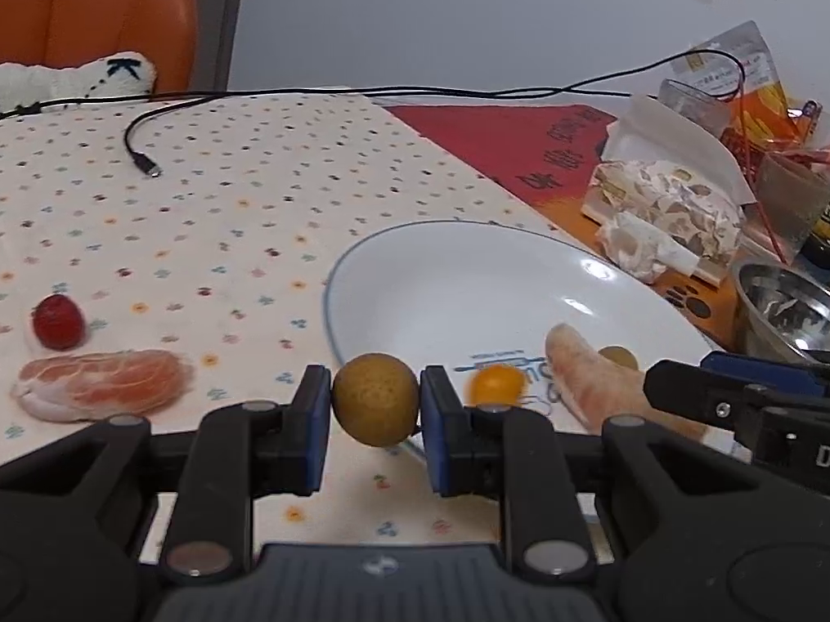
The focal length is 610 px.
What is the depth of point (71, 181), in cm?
37.4
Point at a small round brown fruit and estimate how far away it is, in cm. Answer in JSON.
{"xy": [374, 398], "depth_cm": 14.8}
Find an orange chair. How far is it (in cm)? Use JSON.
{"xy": [50, 2], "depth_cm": 76.6}
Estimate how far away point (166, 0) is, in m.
0.766
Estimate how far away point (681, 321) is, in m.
0.309
